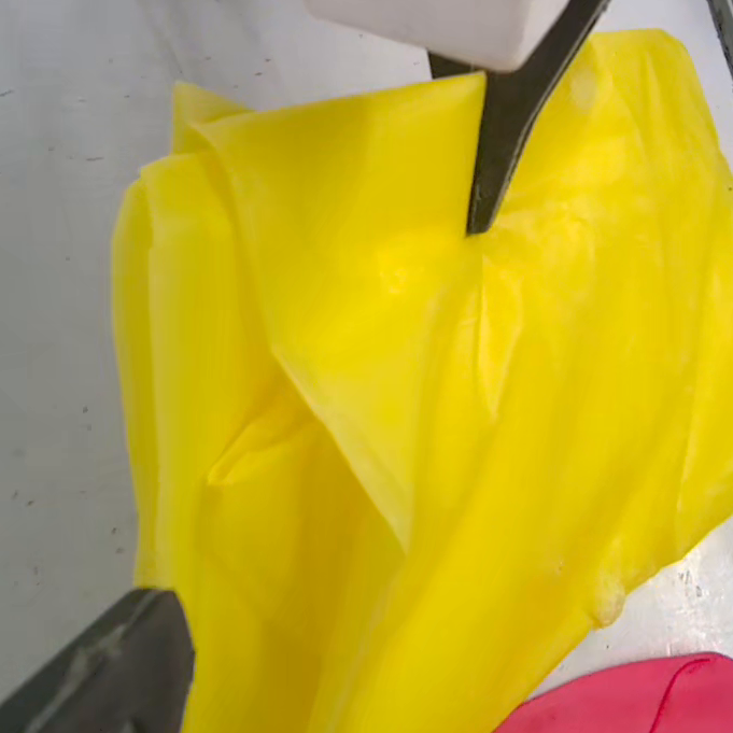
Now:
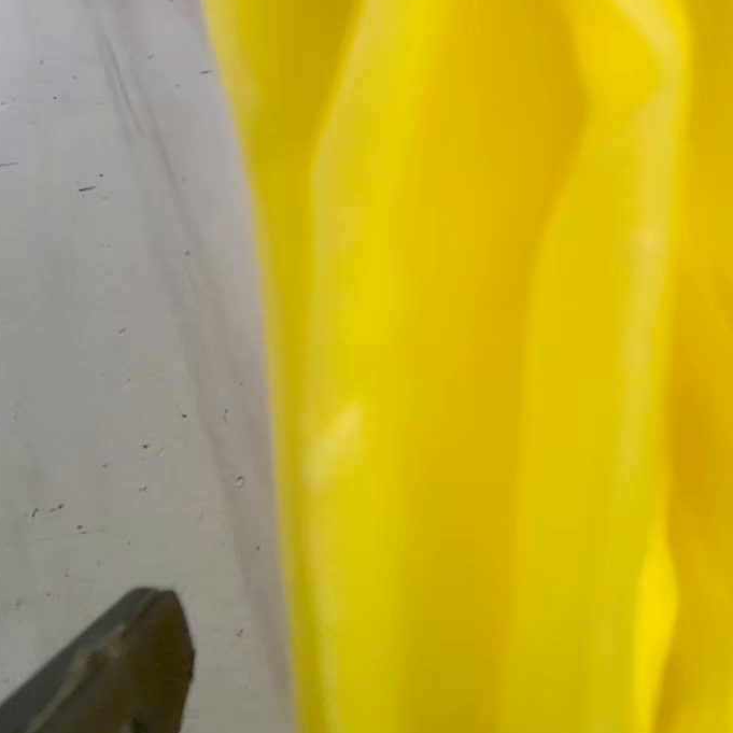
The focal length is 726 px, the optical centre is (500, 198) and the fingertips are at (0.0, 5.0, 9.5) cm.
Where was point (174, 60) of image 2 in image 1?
[229, 62]
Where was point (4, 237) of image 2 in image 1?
[101, 225]
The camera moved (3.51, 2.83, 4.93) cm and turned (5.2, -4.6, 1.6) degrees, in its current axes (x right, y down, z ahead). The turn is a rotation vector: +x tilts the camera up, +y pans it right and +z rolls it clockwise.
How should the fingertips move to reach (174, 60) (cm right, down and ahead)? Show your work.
In image 1: (229, 62)
Lens distortion: small
Corrected for the turn = (229, 62) rotated by (-5.2, 4.6, -1.6) degrees = (294, 138)
Shift in x = 294 - 174 = 120 px
Pixels from centre = 294 - 500 = -206 px
Depth = (focal length * move right - pixels from centre * move ahead) / shift = (726 * 3.51 - (-206) * 4.93) / 120 = (2548.26 - (-1015.58)) / 120 = 3563.84 / 120 = 29.7 cm
Right of the camera ~ -13.4 cm
Down from the camera ~ -5.3 cm
Offset = (right, down, depth) - fingertips = (-13.4, -5.3, 29.7) - (0.0, 5.0, 9.5) = (-13.4, -10.3, 20.2) cm
Is that point where the fingertips would close? no
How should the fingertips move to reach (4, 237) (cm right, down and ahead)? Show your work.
In image 1: (101, 225)
Lens distortion: small
Corrected for the turn = (101, 225) rotated by (-5.2, 4.6, -1.6) degrees = (173, 299)
Shift in x = 173 - 4 = 169 px
Pixels from centre = 173 - 500 = -327 px
Depth = (focal length * move right - pixels from centre * move ahead) / shift = (726 * 3.51 - (-327) * 4.93) / 169 = (2548.26 - (-1612.11)) / 169 = 4160.37 / 169 = 24.6 cm
Right of the camera ~ -16.9 cm
Down from the camera ~ 1.2 cm
Offset = (right, down, depth) - fingertips = (-16.9, 1.2, 24.6) - (0.0, 5.0, 9.5) = (-16.9, -3.8, 15.1) cm
Is that point where the fingertips would close? no
